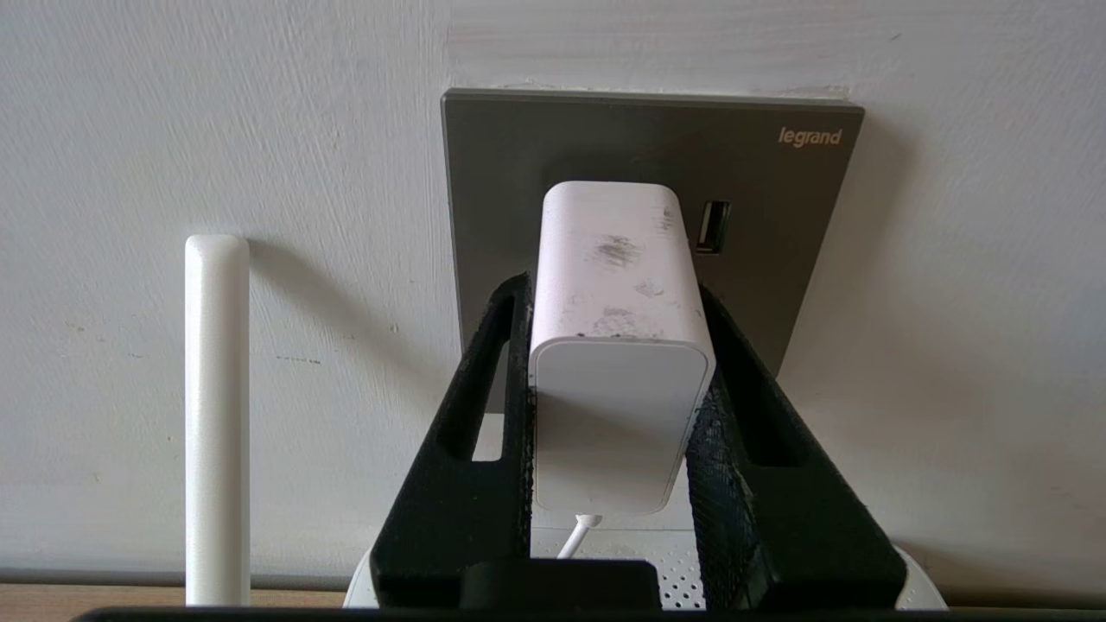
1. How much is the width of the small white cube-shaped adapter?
1.2 inches
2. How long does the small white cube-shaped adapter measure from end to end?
2.8 inches
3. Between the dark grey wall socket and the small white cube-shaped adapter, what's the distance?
2.5 inches
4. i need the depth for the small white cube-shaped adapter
3.5 inches
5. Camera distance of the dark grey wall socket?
5.1 inches
